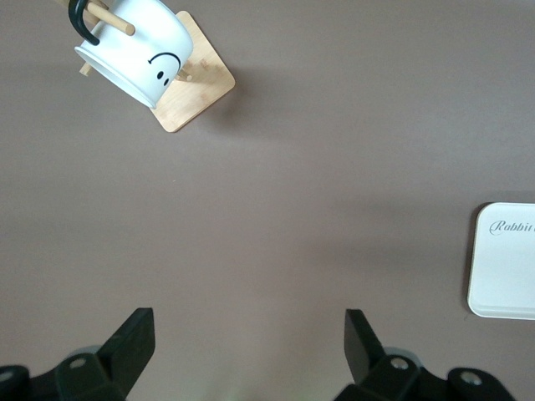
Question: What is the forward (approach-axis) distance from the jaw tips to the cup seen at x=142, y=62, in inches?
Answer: 6.6 in.

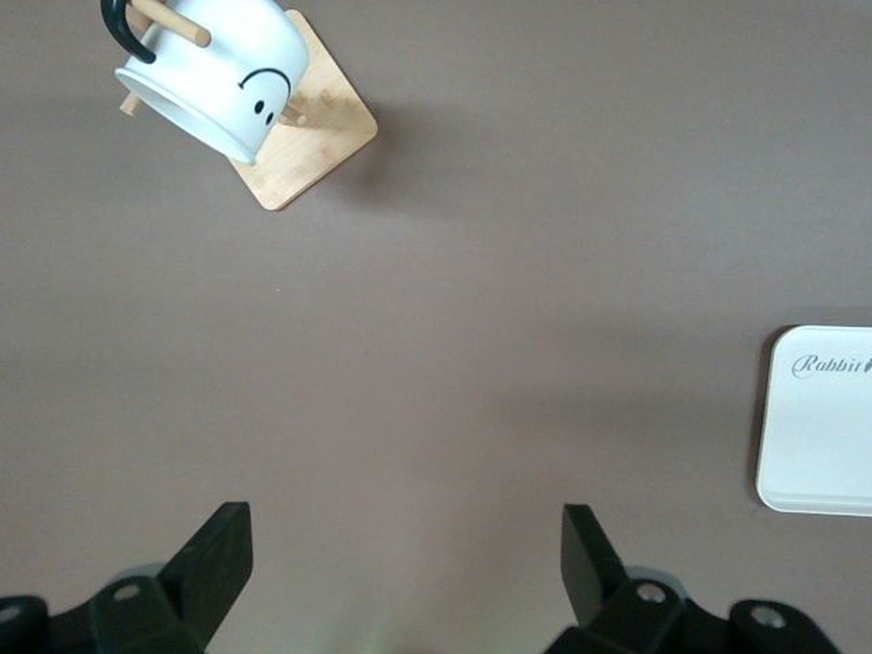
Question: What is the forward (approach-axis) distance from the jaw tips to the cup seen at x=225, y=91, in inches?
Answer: 6.5 in.

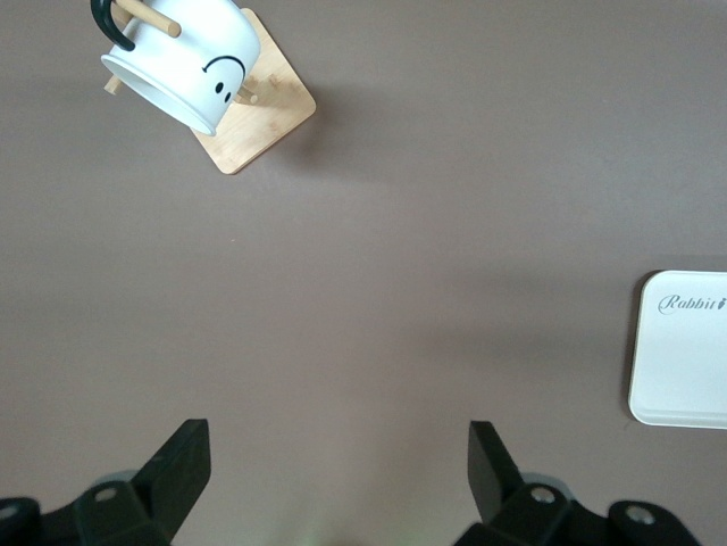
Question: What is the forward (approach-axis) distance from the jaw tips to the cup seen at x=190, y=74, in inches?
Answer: 6.7 in.

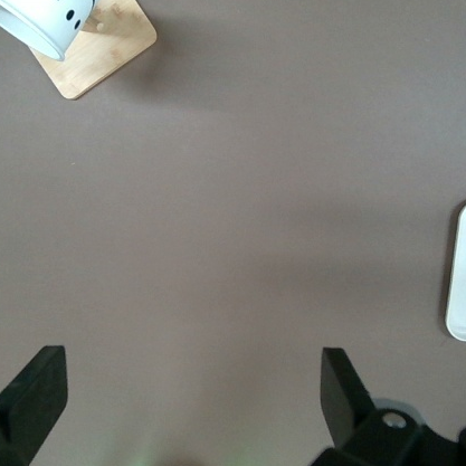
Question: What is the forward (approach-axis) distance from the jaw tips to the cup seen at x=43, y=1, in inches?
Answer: 7.1 in.

